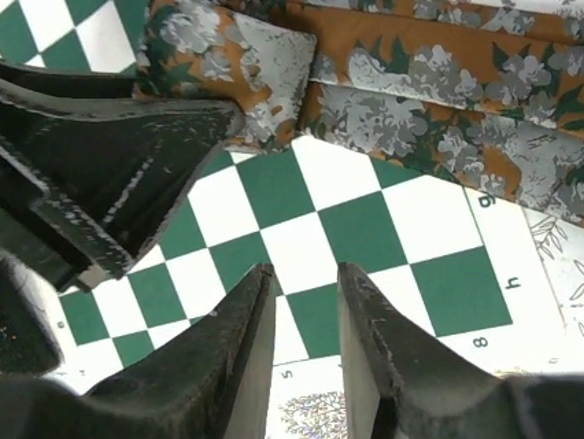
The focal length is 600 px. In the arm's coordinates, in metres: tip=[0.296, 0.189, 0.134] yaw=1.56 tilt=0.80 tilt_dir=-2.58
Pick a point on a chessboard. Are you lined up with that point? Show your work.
Chessboard: pixel (309, 207)
Spot straight below the gripper: (453, 186)
Offset right in the image ≈ -0.073 m
Offset up in the image ≈ -0.018 m
Image right, in the arm's axes = (cos(yaw), sin(yaw)) = (cos(1.56), sin(1.56)) = (0.011, 1.000)
Image up, in the arm's axes = (-sin(yaw), cos(yaw)) = (-1.000, 0.011)
Move = offset right × image right + offset up × image up = -0.073 × (0.011, 1.000) + (-0.018) × (-1.000, 0.011) = (0.017, -0.073) m
Goal = tip + move = (0.296, 0.189) + (0.017, -0.073) = (0.313, 0.116) m
Distance to move = √(0.017² + (-0.073)²) = 0.075 m
Lined up (within 0.02 m)? 0.075 ≥ 0.02, so no
